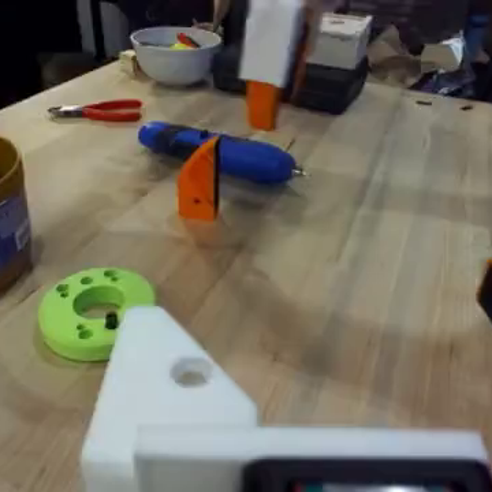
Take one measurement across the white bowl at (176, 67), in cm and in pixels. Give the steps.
Physical span ≈ 12.1 cm
Edge pixels: (137, 56), (212, 56)
Span in pixels = 212 - 137 = 75 px
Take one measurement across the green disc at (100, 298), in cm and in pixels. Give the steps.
Physical span ≈ 8.6 cm
Edge pixels: (55, 351), (125, 269)
Span in pixels = √((125 - 55)² + (351 - 269)²) = 108 px
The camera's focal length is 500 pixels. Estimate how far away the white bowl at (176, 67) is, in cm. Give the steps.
Distance = focal length · physical span / span in pixels = 500 · 12.1 / 75 = 80.7 cm
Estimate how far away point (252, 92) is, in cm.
36.5
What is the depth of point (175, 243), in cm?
48.5
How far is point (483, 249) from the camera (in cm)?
51.1
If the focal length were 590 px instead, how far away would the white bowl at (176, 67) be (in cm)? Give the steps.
Distance = focal length · physical span / span in pixels = 590 · 12.1 / 75 = 95.2 cm
